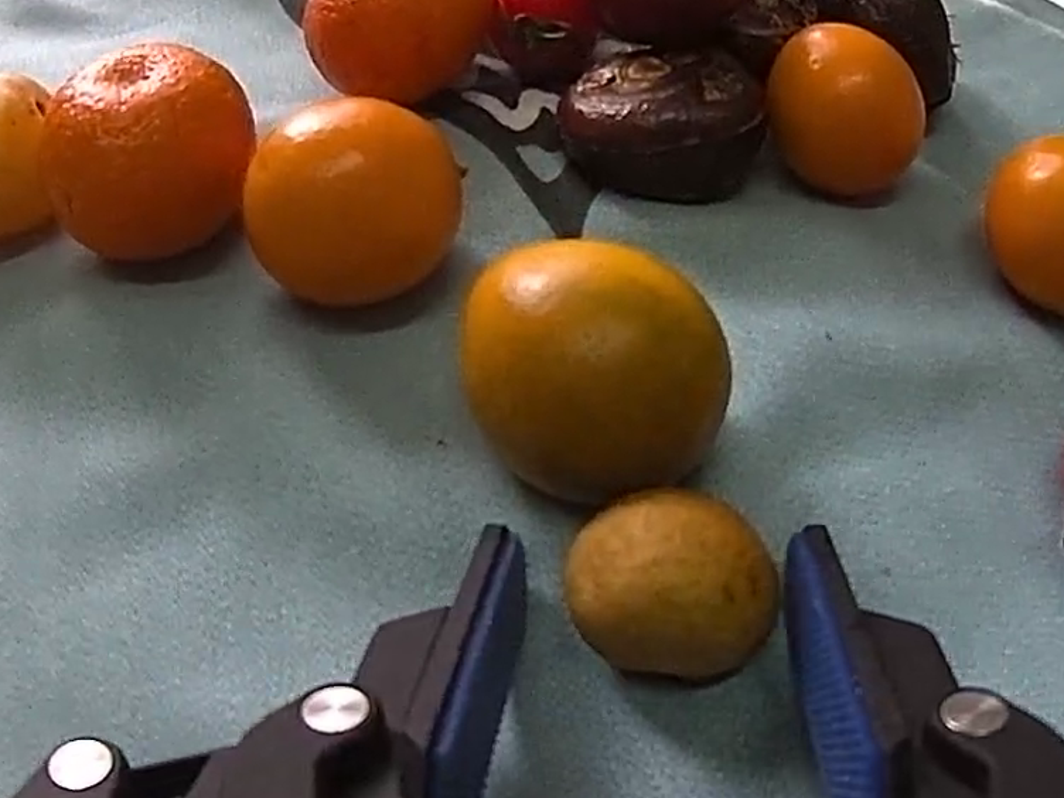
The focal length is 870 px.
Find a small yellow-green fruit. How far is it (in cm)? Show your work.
Location: (669, 583)
Opposite edges: (562, 587), (780, 587)
Apparent span = 780 − 562 = 218 px
Physical span ≈ 2.9 cm
Depth = focal length × physical span / apparent span = 870 × 2.9 / 218 = 11.6 cm
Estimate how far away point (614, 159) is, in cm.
17.0
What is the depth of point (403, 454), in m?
0.136
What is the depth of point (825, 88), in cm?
17.1
